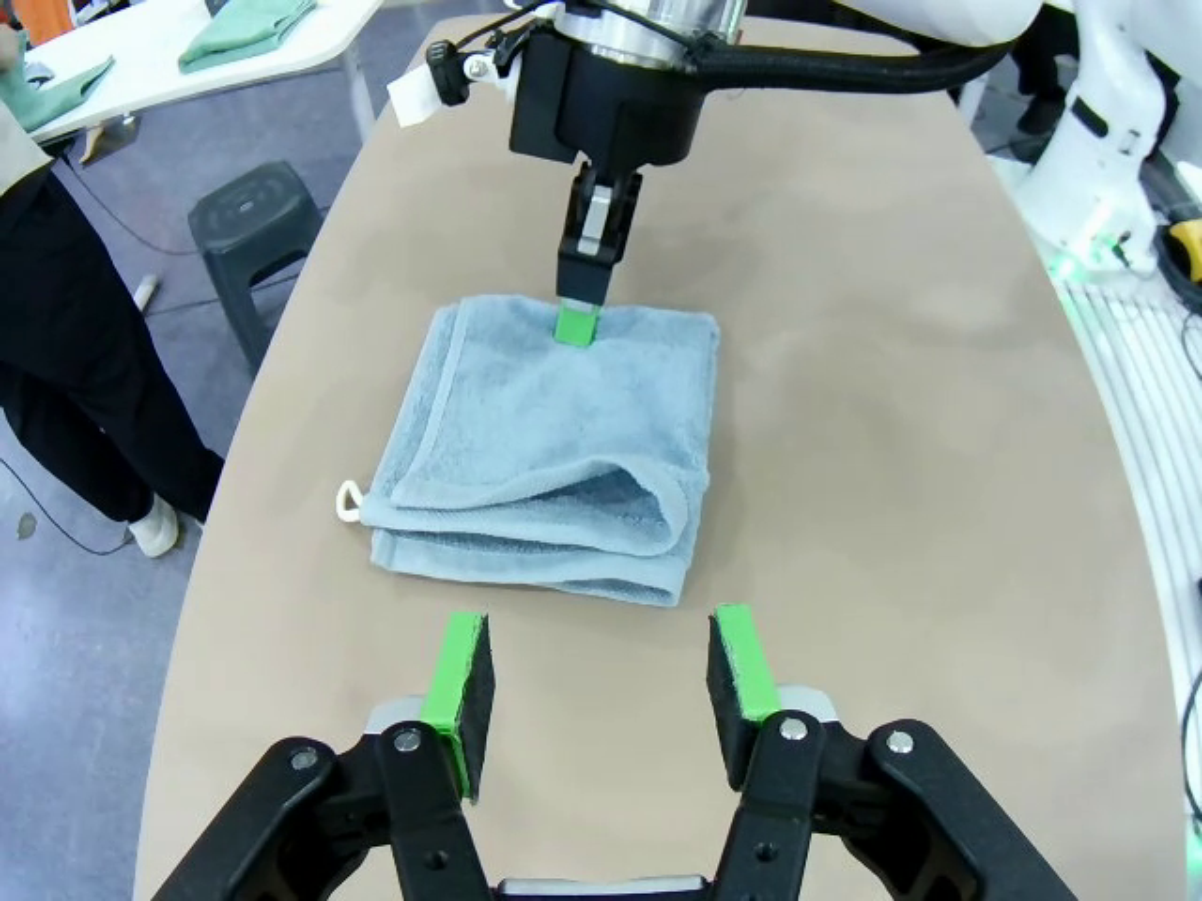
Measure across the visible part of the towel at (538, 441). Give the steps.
True size: about 18.3 cm
Opposite edges: (396, 424), (708, 463)
Size in the image = sqrt((708 - 396)^2 + (463 - 424)^2) = 314 px
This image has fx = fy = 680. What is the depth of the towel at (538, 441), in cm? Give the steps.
Depth = focal length * true size / size in the image = 680 * 18.3 / 314 = 39.6 cm
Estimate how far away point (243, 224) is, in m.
1.222
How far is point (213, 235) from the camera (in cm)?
121.3
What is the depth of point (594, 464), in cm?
34.6
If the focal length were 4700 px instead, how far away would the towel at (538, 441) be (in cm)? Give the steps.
Depth = focal length * true size / size in the image = 4700 * 18.3 / 314 = 273.9 cm
